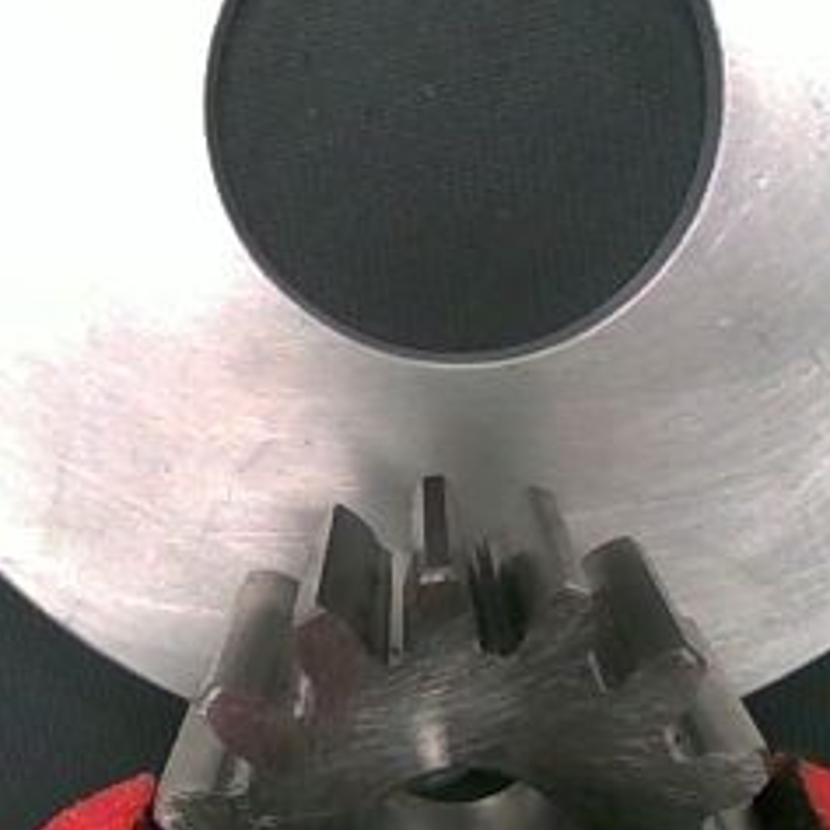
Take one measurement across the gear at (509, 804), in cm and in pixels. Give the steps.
Physical size ~ 3.7 cm
Edge pixels: (159, 815), (750, 797)
Size in the image = sqrt((750 - 159)**2 + (815 - 797)**2) = 591 px
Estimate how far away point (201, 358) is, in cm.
13.5
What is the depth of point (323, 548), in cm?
9.5
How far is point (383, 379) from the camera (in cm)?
13.6
